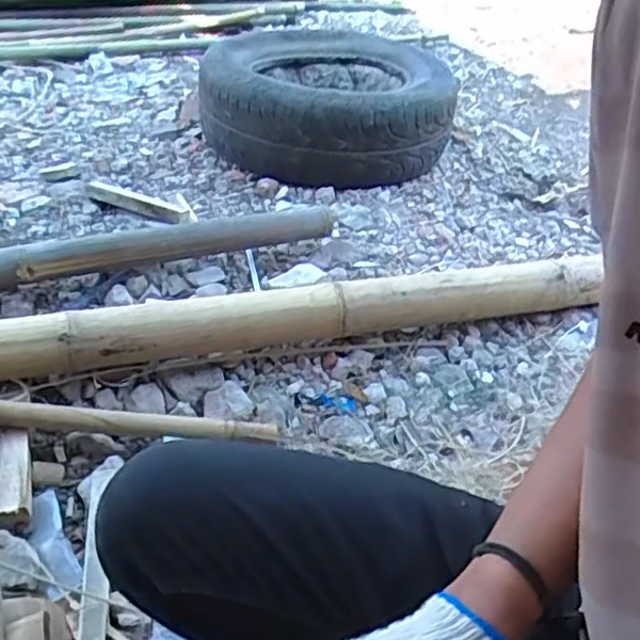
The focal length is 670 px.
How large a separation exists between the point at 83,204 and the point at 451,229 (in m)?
0.749

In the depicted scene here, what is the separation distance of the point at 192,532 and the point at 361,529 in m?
0.119

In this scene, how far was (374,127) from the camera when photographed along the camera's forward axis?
139.6cm

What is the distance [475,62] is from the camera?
2326 mm

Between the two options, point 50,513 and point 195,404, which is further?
point 195,404

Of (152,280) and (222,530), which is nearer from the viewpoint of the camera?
(222,530)

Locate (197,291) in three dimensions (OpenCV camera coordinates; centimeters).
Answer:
(-21.3, -4.9, 117.2)

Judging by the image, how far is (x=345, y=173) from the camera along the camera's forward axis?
1.459m

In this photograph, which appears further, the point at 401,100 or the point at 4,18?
the point at 4,18

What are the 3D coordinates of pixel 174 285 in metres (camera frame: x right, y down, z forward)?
(-0.252, -0.060, 1.164)

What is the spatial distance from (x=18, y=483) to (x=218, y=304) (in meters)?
0.356

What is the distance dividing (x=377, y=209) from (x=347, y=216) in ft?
0.272

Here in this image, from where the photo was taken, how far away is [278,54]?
5.664ft

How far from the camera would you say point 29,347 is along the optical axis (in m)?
0.890

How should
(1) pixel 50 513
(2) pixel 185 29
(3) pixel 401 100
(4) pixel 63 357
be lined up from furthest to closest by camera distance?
(2) pixel 185 29 > (3) pixel 401 100 > (4) pixel 63 357 > (1) pixel 50 513

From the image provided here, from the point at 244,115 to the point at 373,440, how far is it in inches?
31.82

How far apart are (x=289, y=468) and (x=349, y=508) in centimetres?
5.4

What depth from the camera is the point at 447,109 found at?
60.30 inches

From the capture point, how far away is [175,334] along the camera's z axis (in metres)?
0.957

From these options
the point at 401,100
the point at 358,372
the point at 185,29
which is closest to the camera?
the point at 358,372

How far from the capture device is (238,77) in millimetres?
1456

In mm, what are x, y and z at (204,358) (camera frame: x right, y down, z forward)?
(-174, 59, 1013)

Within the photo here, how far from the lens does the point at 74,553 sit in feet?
2.596
